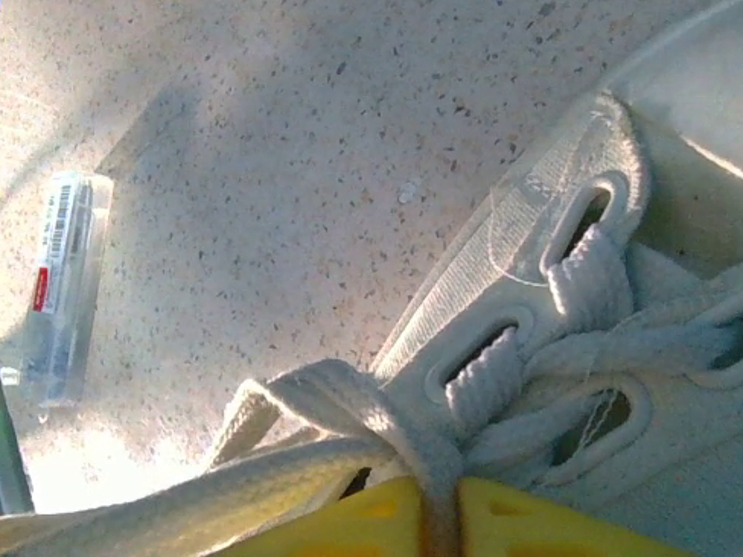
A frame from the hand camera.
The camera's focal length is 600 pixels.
Prompt: Is the gripper's right side, from the camera's view, the side facing the shoe at (705, 296)?
A) no
B) yes
Response: B) yes

Prompt: In the camera's image, would moving the shoe at (705, 296) straight to the right head it toward the flat white-and-red packet at (61, 280)?
A) no
B) yes
Response: A) no

